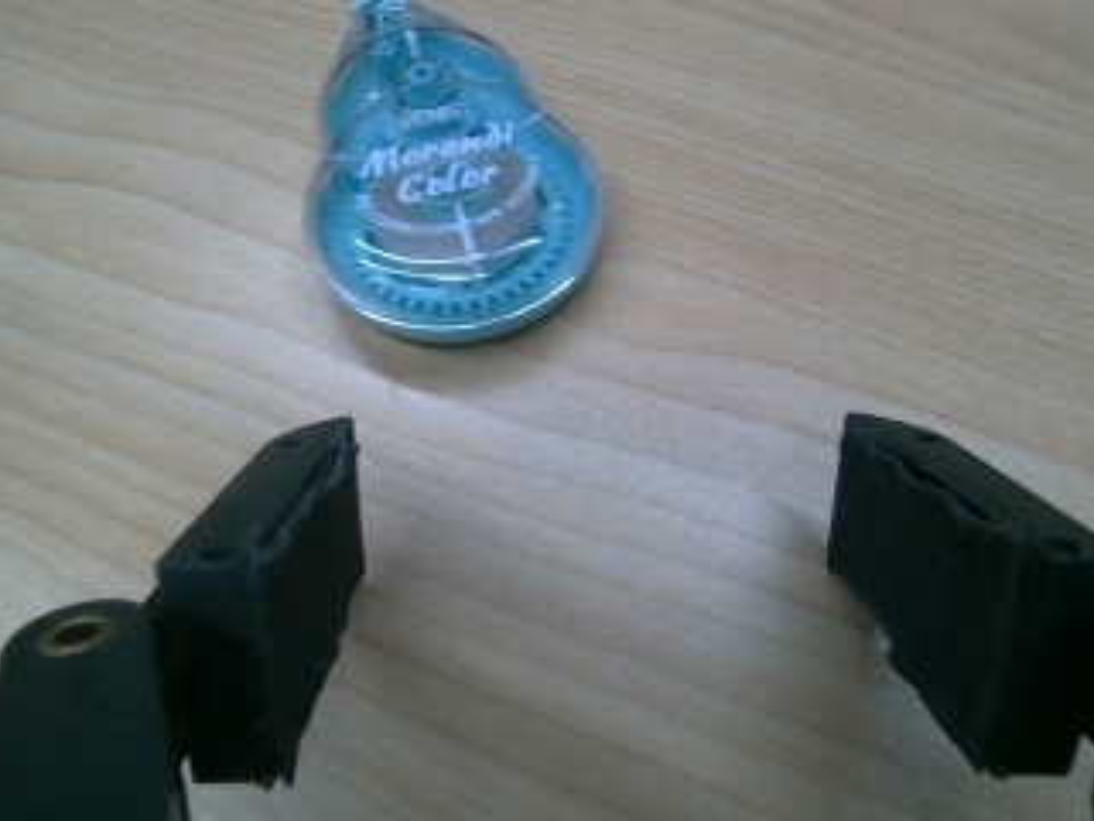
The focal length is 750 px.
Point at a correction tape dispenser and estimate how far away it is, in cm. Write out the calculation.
Pixel: (456, 203)
Opposite edges: (327, 160), (598, 197)
Size in pixels = sqrt((598 - 327)^2 + (197 - 160)^2) = 274 px
Actual size ≈ 4.8 cm
Depth = focal length * actual size / size in pixels = 750 * 4.8 / 274 = 13.1 cm
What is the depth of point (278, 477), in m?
0.076
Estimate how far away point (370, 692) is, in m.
0.101
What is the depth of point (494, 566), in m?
0.109
